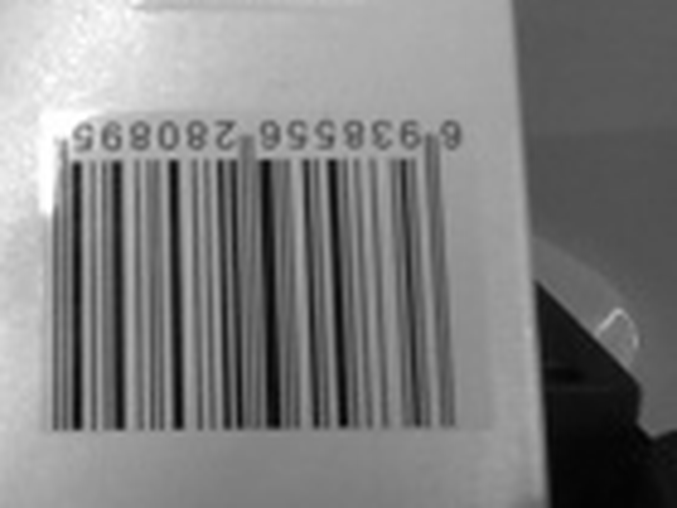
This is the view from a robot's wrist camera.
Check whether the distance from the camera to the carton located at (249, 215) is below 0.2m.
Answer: Yes
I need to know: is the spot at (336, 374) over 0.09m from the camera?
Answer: No
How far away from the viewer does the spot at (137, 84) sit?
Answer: 0.073m
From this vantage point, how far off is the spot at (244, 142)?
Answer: 0.074m
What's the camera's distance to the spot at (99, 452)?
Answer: 0.068m
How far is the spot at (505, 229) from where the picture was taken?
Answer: 0.077m
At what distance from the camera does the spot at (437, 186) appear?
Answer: 0.076m
